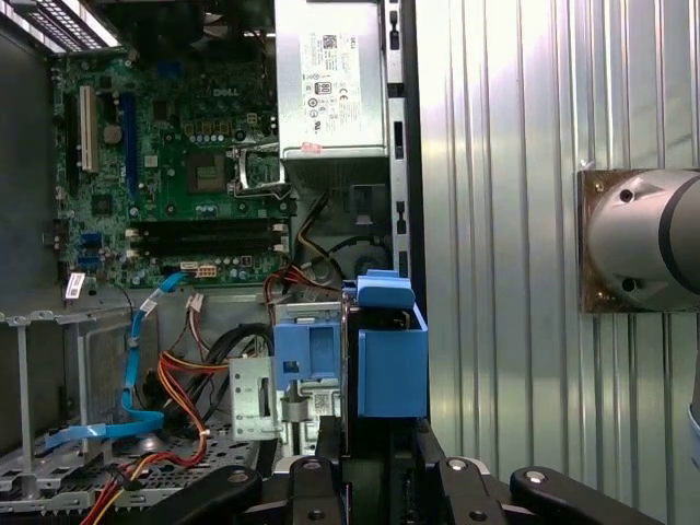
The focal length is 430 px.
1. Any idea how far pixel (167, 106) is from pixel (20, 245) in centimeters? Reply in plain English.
Estimated: 19.5 centimetres.
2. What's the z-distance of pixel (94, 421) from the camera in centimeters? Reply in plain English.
Roughly 33.5 centimetres from the viewpoint.
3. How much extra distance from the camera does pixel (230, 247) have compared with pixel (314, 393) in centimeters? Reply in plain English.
By about 13.6 centimetres.
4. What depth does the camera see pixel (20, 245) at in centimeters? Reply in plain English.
39.8 centimetres or so.
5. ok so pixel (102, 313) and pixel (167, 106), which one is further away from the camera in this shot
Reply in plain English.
Looks like pixel (167, 106).
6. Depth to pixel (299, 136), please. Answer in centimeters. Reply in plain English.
I'd estimate 31.3 centimetres.
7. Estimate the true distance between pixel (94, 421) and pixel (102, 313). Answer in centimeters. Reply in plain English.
That's roughly 9.1 centimetres.
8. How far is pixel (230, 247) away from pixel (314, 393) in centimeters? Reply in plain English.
My estimate is 20.1 centimetres.
